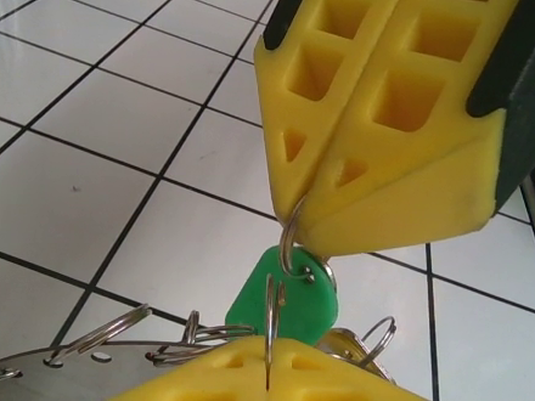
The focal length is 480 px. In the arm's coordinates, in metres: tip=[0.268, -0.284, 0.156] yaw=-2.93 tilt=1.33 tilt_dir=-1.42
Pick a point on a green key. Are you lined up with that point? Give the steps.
Green key: at (307, 300)
Spot straight below the gripper: below the picture
Gap right in the picture ≈ 0.008 m
Gap up in the picture ≈ 0.013 m
Picture right, in the arm's axes = (cos(yaw), sin(yaw)) = (cos(-2.93), sin(-2.93)) = (-0.978, -0.210)
Picture up, in the arm's axes = (-sin(yaw), cos(yaw)) = (0.210, -0.978)
Move = gap right × picture right + gap up × picture up = 0.008 × (-0.978, -0.210) + 0.013 × (0.210, -0.978) = (-0.005, -0.014) m
New position = tip + move = (0.268, -0.284) + (-0.005, -0.014) = (0.263, -0.298) m
Distance to move = √((-0.005)² + (-0.014)²) = 0.015 m
Lined up (within 0.02 m)? 0.015 < 0.02, so yes
